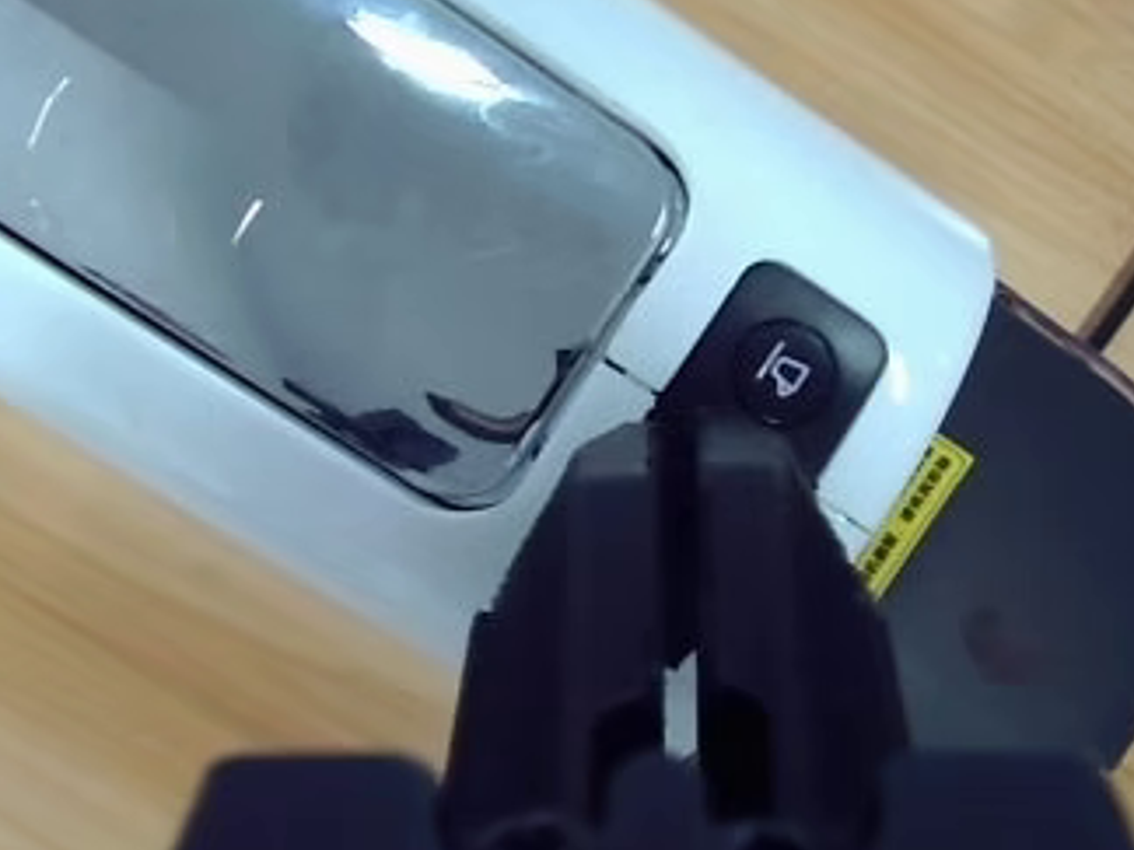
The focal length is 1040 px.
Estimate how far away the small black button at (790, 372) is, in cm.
12.4
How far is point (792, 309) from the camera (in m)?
0.12
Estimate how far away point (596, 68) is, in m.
0.12
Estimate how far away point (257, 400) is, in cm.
12.2
